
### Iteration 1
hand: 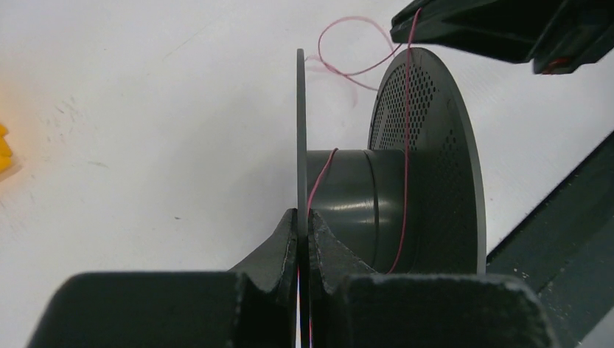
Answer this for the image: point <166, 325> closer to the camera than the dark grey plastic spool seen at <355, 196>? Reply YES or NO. YES
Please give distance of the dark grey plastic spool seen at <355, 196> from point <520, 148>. 33 cm
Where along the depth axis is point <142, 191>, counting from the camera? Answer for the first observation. 38 cm

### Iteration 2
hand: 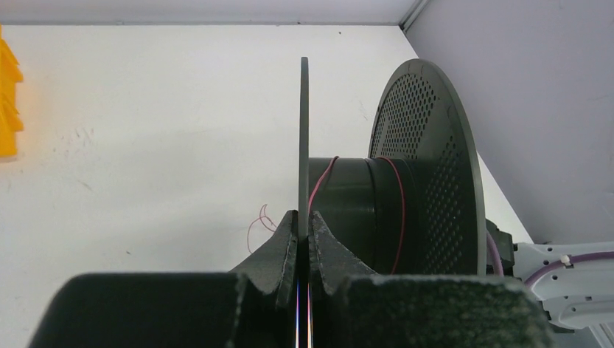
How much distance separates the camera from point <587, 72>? 62 cm
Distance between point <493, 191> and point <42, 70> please 94 cm
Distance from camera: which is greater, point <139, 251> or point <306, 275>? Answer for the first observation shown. point <139, 251>
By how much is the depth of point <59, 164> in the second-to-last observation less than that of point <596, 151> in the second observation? 25 cm
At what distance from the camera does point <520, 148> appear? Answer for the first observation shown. 39 cm
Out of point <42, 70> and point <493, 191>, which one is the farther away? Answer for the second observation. point <493, 191>
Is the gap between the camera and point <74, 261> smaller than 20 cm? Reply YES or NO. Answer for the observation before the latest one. NO
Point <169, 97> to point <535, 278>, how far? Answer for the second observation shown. 61 cm
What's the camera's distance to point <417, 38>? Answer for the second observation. 93 cm
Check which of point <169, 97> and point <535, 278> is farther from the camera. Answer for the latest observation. point <169, 97>
